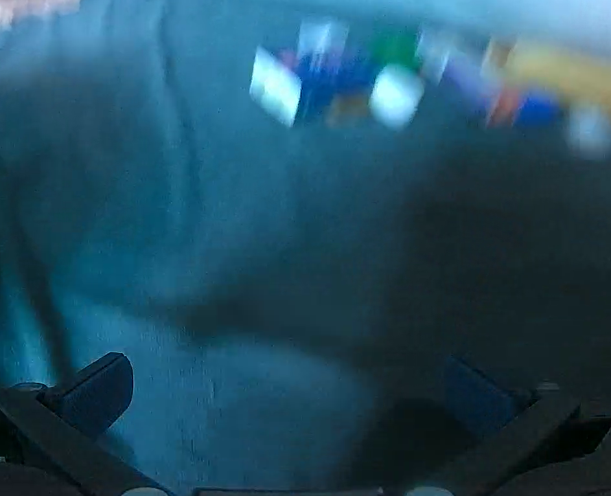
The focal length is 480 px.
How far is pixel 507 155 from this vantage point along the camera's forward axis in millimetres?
266

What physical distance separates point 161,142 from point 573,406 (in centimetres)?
24.7

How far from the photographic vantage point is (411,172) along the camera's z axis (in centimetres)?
25.3

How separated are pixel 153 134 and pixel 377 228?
0.144m

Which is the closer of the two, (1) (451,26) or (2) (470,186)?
(2) (470,186)

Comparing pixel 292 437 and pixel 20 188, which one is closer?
pixel 292 437

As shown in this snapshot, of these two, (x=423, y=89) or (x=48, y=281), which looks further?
(x=423, y=89)

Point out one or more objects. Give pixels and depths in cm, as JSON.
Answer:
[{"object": "blue-and-white box", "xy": [280, 92], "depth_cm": 28.9}, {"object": "yellow box", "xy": [584, 89], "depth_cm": 28.9}, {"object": "white bottle", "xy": [396, 96], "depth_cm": 29.5}]

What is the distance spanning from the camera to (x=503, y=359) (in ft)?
0.594

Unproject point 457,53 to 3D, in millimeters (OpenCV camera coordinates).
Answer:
(120, -152, 346)

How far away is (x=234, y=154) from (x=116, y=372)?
0.533 ft

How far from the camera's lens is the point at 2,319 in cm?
18.7

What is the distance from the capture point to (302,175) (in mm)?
250

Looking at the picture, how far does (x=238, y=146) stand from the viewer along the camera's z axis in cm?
26.4

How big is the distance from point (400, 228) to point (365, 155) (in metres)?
0.055

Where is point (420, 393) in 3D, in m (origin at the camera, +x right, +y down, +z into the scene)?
(0.043, 0.054, 0.173)

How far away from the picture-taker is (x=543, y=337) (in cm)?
18.7

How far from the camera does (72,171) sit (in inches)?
9.87
